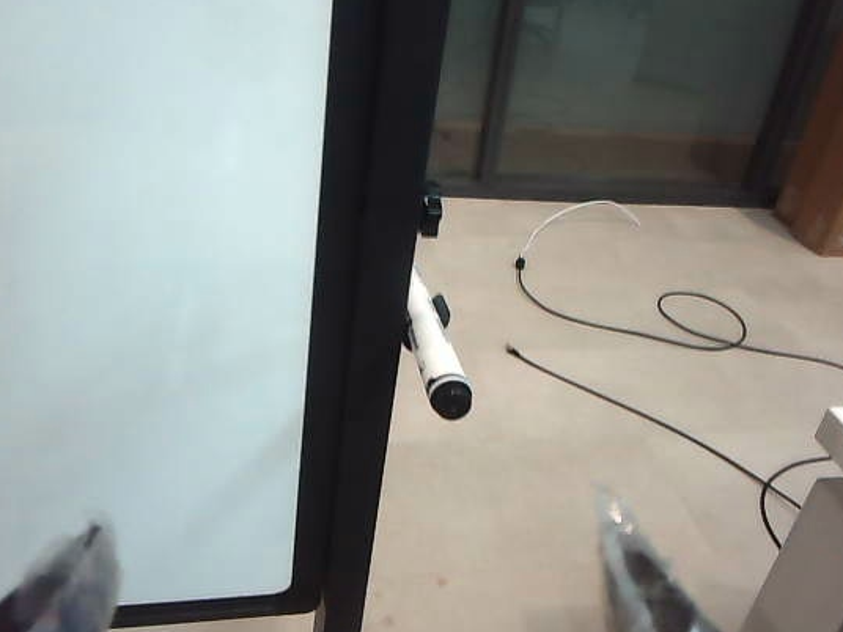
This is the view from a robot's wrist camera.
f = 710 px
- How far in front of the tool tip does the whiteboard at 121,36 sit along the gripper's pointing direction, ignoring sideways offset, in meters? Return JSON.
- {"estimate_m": 0.167}
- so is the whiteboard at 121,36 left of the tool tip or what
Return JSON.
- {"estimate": true}
